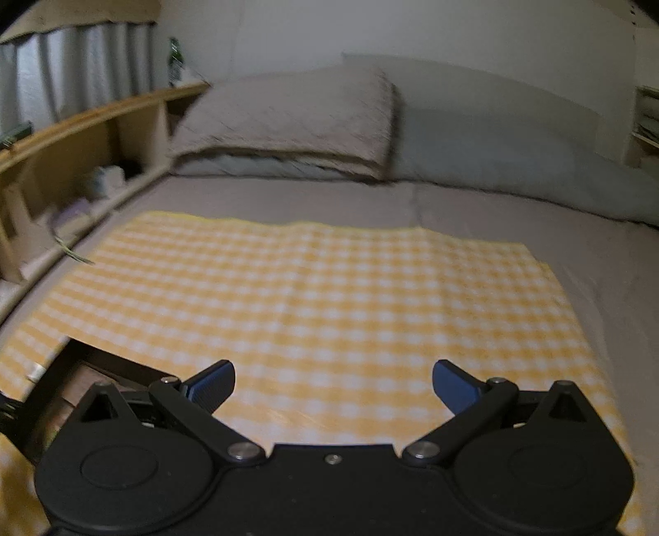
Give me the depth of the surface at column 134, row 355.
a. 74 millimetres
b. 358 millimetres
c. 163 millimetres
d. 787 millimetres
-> b.
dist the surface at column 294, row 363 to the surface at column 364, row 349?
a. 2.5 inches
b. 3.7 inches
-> b.
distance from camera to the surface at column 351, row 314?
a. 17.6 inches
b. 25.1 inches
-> a.
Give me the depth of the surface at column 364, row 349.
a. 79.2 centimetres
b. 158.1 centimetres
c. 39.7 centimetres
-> c.
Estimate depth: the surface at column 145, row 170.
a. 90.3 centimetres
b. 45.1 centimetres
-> a.
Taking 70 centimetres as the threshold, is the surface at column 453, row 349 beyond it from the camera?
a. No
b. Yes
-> a.
